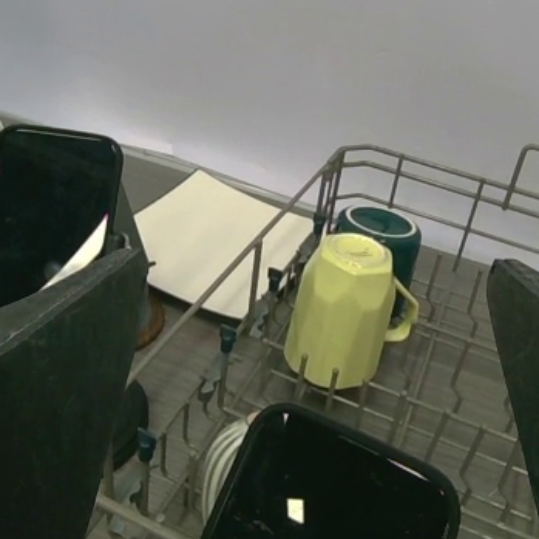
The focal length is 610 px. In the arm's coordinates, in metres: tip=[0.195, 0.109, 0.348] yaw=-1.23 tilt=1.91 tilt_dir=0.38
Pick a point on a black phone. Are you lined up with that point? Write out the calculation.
Black phone: pixel (320, 496)
Where the gripper would land if lowered straight down: (281, 499)
Gap right in the picture ≈ 0.013 m
Gap up in the picture ≈ 0.001 m
Picture right, in the arm's axes = (cos(yaw), sin(yaw)) = (cos(-1.23), sin(-1.23)) = (0.334, -0.942)
Picture up, in the arm's axes = (-sin(yaw), cos(yaw)) = (0.942, 0.334)
Move = gap right × picture right + gap up × picture up = 0.013 × (0.334, -0.942) + 0.001 × (0.942, 0.334) = (0.005, -0.012) m
New position = tip + move = (0.195, 0.109) + (0.005, -0.012) = (0.200, 0.097) m
Distance to move = √(0.005² + (-0.012)²) = 0.013 m
Lined up (within 0.02 m)? 0.013 < 0.02, so yes
